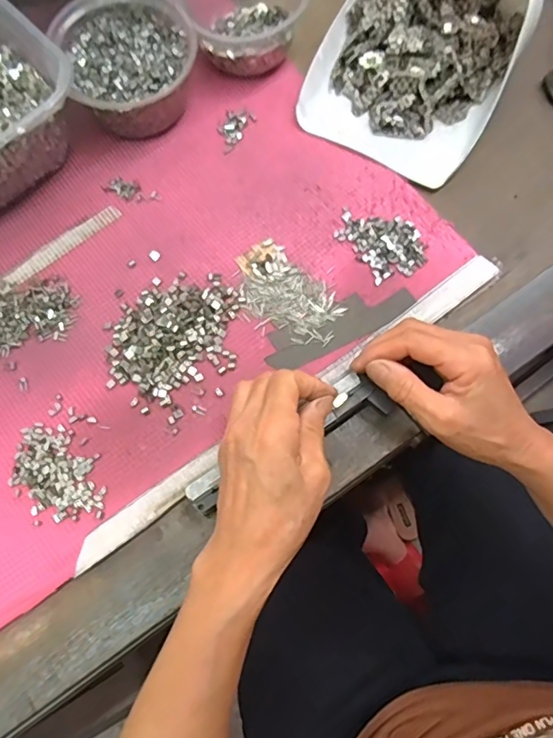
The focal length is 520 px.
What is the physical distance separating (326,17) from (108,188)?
0.270 meters

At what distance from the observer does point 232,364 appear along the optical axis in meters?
0.399

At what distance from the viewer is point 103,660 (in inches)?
13.54

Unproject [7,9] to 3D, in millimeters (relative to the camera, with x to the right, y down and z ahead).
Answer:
(-208, -277, 423)

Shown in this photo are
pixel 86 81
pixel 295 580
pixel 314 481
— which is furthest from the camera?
pixel 295 580

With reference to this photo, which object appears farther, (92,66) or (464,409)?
(92,66)

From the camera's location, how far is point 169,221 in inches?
17.50

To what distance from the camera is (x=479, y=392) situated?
33.0cm

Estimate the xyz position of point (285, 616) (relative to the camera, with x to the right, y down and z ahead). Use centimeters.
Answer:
(1.0, 26.9, 55.0)

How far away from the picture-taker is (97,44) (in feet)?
1.495

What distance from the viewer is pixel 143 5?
1.487 feet

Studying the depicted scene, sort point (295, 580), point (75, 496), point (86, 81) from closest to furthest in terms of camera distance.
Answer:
point (75, 496) < point (86, 81) < point (295, 580)

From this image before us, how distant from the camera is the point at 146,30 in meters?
0.457

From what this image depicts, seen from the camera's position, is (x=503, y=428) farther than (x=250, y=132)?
No

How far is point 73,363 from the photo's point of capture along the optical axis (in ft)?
1.325

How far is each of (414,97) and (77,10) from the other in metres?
0.289

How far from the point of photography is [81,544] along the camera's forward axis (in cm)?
36.0

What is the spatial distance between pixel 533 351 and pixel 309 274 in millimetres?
181

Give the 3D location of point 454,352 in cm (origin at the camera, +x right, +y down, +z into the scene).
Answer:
(11.2, -0.9, 33.2)

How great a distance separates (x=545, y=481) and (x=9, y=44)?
0.533m

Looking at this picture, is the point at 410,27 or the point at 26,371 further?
the point at 410,27

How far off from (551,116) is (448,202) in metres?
0.135

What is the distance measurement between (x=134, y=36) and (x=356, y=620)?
1.930 ft
